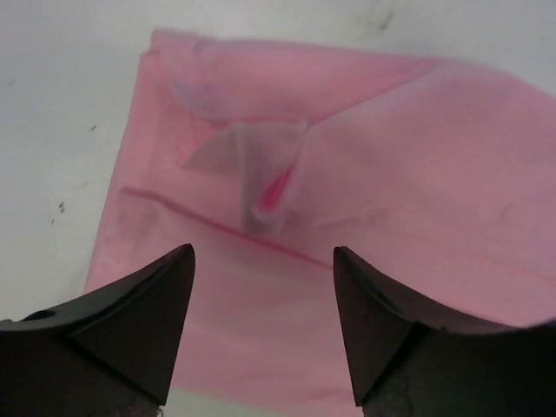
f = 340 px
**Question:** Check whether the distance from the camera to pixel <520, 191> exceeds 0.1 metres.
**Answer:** yes

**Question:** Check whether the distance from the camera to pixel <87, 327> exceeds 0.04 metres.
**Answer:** yes

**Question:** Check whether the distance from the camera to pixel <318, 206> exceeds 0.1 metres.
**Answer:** yes

